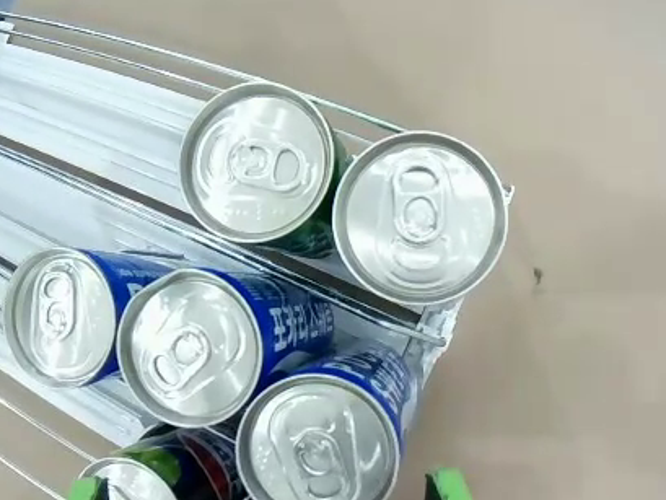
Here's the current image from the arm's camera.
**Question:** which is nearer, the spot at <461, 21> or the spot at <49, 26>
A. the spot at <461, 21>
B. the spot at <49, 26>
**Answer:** A.

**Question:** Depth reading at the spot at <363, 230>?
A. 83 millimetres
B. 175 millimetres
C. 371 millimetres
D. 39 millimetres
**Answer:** B.

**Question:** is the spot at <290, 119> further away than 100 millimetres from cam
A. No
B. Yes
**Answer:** B.

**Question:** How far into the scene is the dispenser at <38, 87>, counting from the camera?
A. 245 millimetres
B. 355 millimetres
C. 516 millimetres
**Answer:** B.

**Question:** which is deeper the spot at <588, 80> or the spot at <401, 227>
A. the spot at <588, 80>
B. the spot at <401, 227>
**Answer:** A.

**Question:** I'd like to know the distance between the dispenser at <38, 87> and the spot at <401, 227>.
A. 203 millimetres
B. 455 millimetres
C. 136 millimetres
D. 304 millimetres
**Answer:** D.

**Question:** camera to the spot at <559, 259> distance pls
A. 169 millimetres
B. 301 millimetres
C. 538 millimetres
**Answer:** B.

